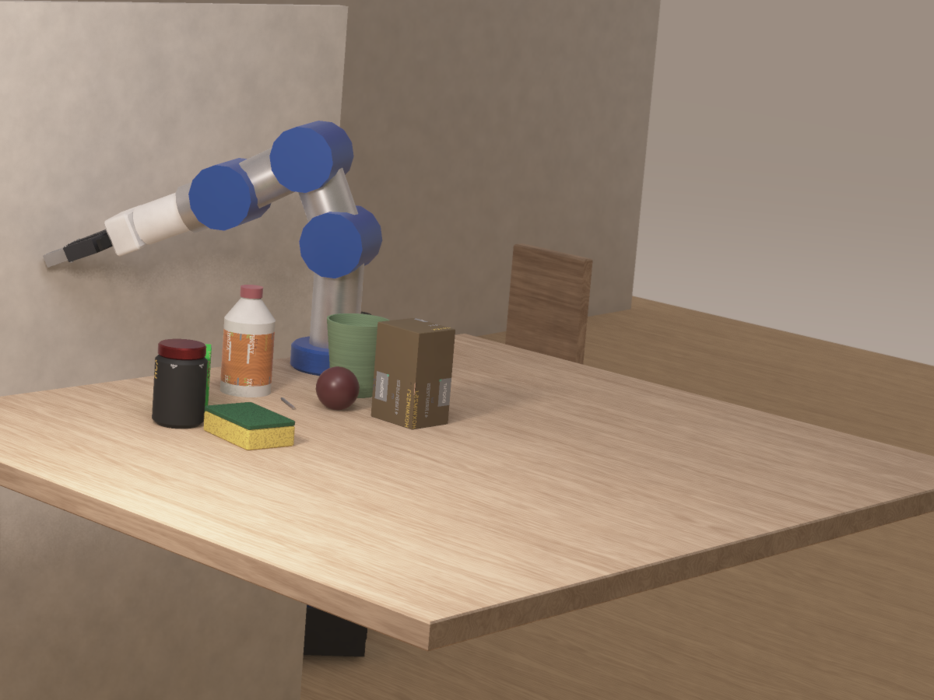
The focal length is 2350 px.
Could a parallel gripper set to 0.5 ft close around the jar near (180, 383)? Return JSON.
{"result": true}
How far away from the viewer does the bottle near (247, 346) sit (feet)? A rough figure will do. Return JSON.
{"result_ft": 10}
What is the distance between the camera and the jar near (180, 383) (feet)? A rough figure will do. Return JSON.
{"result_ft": 9}
